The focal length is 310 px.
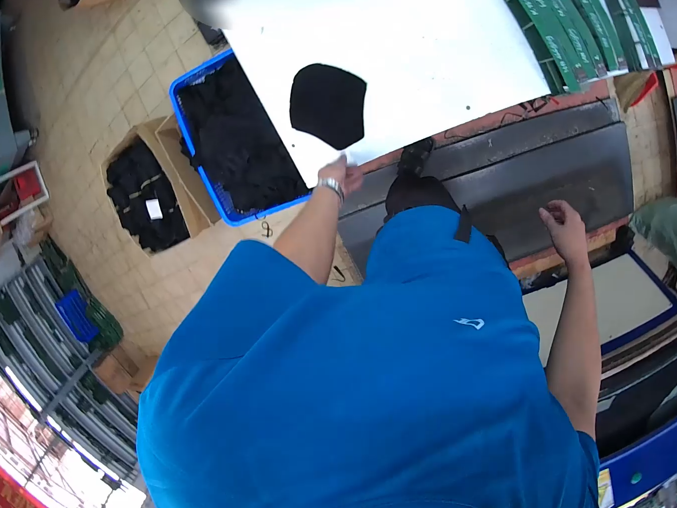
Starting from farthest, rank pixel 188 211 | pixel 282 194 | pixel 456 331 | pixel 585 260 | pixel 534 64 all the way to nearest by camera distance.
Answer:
pixel 188 211
pixel 282 194
pixel 534 64
pixel 585 260
pixel 456 331

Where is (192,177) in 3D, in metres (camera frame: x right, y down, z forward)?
(-0.617, -0.317, 1.162)

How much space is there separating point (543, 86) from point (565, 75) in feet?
0.312

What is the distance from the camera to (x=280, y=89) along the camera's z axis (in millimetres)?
646

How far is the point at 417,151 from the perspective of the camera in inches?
48.40

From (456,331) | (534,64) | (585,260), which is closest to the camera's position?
(456,331)

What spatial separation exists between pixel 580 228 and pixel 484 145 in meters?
0.852

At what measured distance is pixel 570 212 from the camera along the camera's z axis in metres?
0.439

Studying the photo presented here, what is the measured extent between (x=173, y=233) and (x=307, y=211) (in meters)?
0.995

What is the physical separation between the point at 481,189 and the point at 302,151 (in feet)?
3.006

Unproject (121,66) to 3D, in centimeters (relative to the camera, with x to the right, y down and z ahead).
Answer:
(-132.5, -112.4, 124.4)

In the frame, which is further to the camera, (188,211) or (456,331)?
(188,211)

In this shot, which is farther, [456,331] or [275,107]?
[275,107]

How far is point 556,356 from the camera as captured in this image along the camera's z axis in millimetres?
349

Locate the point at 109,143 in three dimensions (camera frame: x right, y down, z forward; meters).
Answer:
(-1.603, -0.754, 1.591)

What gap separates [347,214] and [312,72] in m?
0.895

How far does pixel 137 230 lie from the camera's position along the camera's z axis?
1248 mm

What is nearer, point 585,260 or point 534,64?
point 585,260

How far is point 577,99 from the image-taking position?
88.9 cm

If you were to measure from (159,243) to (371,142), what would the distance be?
1140mm

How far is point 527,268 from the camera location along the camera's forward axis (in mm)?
1422

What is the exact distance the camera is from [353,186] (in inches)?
28.12

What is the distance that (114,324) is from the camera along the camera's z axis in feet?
7.932
